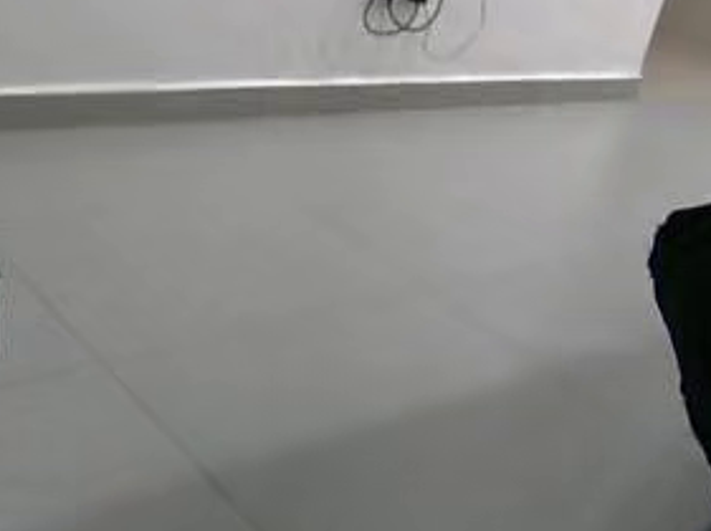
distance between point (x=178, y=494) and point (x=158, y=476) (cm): 3.0
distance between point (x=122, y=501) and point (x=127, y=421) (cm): 12.9
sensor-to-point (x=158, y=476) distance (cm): 103.0
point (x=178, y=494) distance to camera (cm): 101.6
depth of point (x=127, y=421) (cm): 109.7
